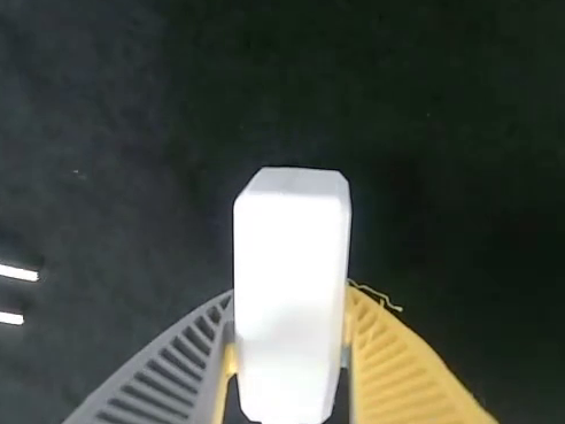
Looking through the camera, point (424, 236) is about 12.3 cm away.
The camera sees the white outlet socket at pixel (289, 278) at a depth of 9.8 cm.
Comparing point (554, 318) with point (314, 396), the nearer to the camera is point (314, 396).
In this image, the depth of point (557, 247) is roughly 12.3 cm.
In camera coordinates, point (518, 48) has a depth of 10.8 cm.
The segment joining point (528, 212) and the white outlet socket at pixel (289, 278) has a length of 6.1 cm.
